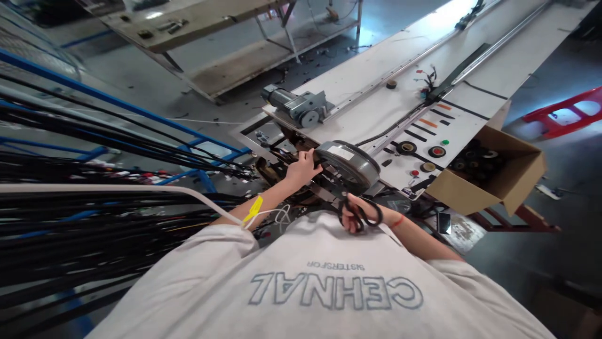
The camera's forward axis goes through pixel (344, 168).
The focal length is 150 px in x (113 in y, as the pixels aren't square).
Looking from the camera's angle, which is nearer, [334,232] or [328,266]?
[328,266]

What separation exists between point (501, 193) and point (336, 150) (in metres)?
1.121

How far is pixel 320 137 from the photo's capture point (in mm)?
607

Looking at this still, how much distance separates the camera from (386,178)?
545 mm

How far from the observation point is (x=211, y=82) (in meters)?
1.584

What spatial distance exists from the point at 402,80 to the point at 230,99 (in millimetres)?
2054

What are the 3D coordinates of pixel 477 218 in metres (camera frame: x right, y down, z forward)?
(0.931, 0.464, 1.039)

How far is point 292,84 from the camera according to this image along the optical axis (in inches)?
78.51

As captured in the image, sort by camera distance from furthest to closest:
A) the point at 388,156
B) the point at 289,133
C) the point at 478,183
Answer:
the point at 478,183 > the point at 289,133 > the point at 388,156

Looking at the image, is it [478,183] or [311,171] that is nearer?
[311,171]

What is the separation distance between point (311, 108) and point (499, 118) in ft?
3.797

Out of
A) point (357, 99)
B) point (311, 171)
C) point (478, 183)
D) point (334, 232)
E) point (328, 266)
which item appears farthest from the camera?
point (478, 183)

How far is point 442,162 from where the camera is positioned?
0.582 m

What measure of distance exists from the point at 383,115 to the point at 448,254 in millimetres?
638

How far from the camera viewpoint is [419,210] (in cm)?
143.6

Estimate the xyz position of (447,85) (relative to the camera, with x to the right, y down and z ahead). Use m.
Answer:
(0.418, -0.436, 0.599)

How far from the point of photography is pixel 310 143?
815 millimetres

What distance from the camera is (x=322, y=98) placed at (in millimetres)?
585

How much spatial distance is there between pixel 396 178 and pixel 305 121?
437 mm

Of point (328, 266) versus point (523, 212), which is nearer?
point (328, 266)

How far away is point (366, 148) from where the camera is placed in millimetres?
588

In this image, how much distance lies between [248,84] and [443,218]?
2697 millimetres

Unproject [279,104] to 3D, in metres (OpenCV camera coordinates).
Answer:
(-0.257, -0.330, 0.592)
